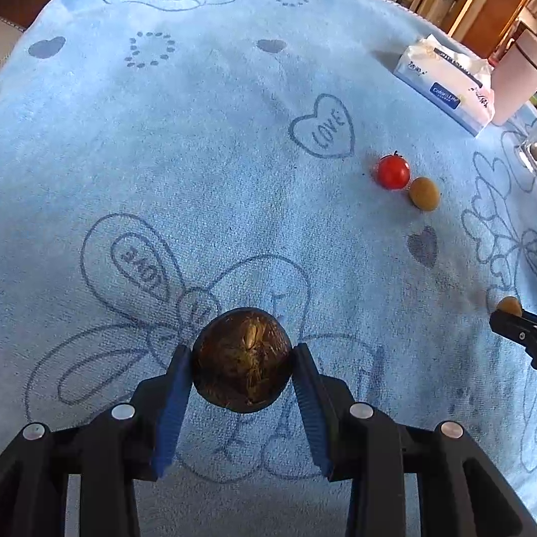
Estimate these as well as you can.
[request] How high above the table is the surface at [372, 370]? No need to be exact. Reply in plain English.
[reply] Its height is 0 centimetres.
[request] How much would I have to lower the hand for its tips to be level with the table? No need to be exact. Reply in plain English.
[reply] The drop is 4 centimetres.
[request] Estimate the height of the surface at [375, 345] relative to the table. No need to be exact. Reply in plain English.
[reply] It's 0 centimetres up.
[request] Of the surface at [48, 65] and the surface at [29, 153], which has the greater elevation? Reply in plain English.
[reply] The surface at [48, 65] is higher.
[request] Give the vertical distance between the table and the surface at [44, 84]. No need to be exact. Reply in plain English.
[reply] Its height is 3 centimetres.
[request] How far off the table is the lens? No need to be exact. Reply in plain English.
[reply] The camera is at 17 centimetres.
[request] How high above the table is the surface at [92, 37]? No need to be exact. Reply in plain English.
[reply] Its height is 3 centimetres.
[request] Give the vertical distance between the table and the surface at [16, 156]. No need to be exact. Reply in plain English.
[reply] It's 2 centimetres up.
